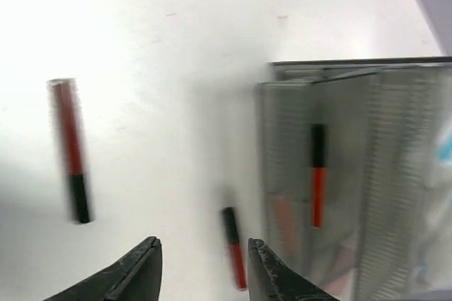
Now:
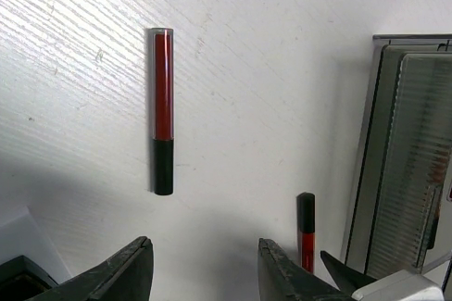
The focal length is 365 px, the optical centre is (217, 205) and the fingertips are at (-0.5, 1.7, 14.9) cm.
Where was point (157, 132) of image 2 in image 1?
[71, 169]
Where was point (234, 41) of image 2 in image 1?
[134, 81]
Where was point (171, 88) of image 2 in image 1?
[78, 129]
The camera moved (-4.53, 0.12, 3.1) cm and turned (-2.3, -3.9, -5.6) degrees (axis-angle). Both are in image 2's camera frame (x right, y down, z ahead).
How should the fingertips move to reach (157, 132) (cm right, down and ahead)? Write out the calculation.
Match in image 1: (71, 169)
Lens distortion: small
Without the rotation = (71, 169) rotated by (2.3, 3.9, 5.6) degrees = (103, 143)
Parallax in x = 103 − 157 = -54 px
Pixels from centre = 103 − 217 = -114 px
Depth = (focal length × move right − pixels from centre × move ahead) ÷ parallax = (365 × (-4.53) − (-114) × 3.1) ÷ (-54) = (-1653.45 − (-353.4)) ÷ (-54) = -1300.05 ÷ (-54) = 24.1 cm
Right of the camera = (x − centre x) × depth ÷ focal length = (157 − 217) × 24.1 ÷ 365 = -4.0 cm
Down from the camera = (y − centre y) × depth ÷ focal length = (132 − 205) × 24.1 ÷ 365 = -4.8 cm
From the fingertips = (right, down, depth) − fingertips = (-4.0, -4.8, 24.1) − (-0.5, 1.7, 14.9) = (-3.5, -6.5, 9.2) cm
If I closed now, would that point be between the fingertips? no
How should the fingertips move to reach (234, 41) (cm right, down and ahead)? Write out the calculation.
Match in image 1: (134, 81)
Lens distortion: small
Without the rotation = (134, 81) rotated by (2.3, 3.9, 5.6) degrees = (172, 60)
Parallax in x = 172 − 234 = -62 px
Pixels from centre = 172 − 217 = -45 px
Depth = (focal length × move right − pixels from centre × move ahead) ÷ parallax = (365 × (-4.53) − (-45) × 3.1) ÷ (-62) = (-1653.45 − (-139.5)) ÷ (-62) = -1513.95 ÷ (-62) = 24.4 cm
Right of the camera ≈ 1.2 cm
Down from the camera ≈ -11.1 cm
From the fingertips = (right, down, depth) − fingertips = (1.2, -11.1, 24.4) − (-0.5, 1.7, 14.9) = (1.7, -12.8, 9.5) cm
If I closed now, would that point be between the fingertips? no
